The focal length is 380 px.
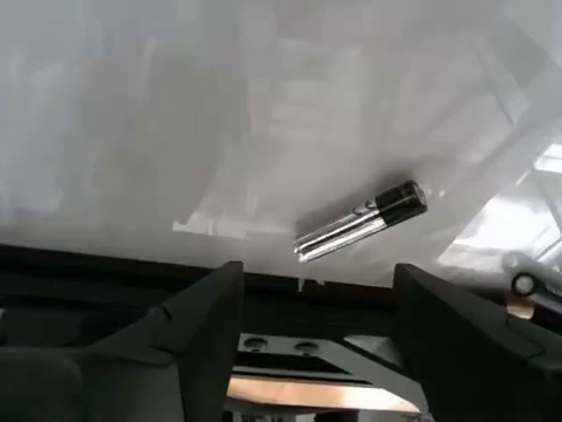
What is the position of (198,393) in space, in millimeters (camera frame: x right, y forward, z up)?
(-15, 68, -33)

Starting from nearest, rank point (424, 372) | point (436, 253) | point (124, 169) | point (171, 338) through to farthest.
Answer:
1. point (171, 338)
2. point (424, 372)
3. point (124, 169)
4. point (436, 253)

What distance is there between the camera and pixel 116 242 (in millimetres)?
137

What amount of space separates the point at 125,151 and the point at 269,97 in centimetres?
4.4

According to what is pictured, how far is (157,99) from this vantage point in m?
0.093

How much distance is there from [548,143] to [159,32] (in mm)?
105

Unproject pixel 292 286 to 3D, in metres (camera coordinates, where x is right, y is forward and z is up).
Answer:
(0.004, 0.154, -0.031)

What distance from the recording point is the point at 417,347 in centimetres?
8.9

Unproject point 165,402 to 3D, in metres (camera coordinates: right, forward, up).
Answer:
(-0.017, 0.054, -0.028)

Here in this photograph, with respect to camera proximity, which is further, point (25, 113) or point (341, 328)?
point (341, 328)

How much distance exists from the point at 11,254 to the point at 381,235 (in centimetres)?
13.4

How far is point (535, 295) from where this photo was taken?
0.506 feet

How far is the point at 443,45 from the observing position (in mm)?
85

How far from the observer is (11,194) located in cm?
11.8

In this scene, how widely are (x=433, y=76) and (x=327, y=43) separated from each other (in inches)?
1.07

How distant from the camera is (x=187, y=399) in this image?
0.207 ft

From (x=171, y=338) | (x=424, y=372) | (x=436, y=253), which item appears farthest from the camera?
(x=436, y=253)

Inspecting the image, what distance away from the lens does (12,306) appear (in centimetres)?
13.3

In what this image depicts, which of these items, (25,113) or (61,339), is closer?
(25,113)

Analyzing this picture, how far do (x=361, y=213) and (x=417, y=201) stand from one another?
1.8cm

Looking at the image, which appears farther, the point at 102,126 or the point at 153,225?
the point at 153,225

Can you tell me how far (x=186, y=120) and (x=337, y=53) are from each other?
0.041 m

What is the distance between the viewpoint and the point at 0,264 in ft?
0.436
